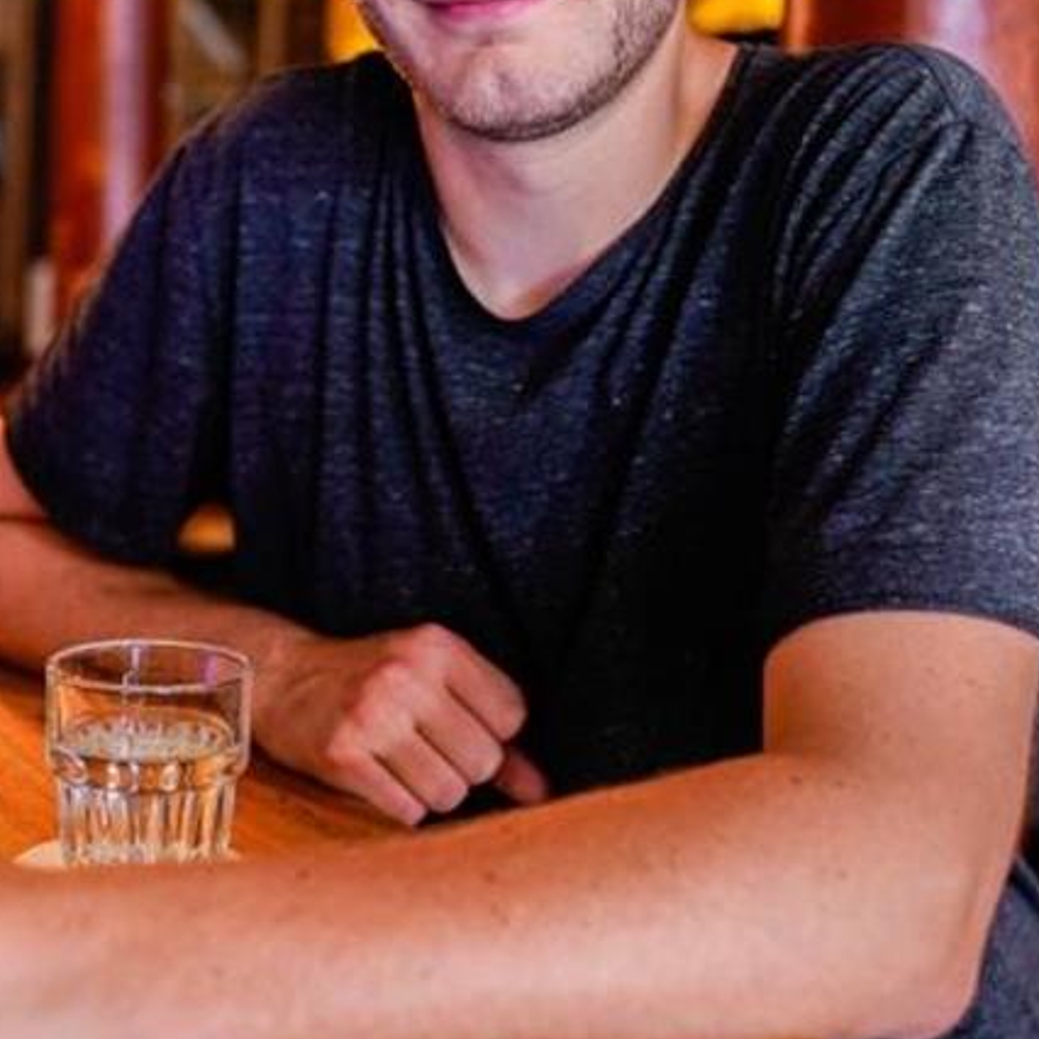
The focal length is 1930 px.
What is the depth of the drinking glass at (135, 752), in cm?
105.0
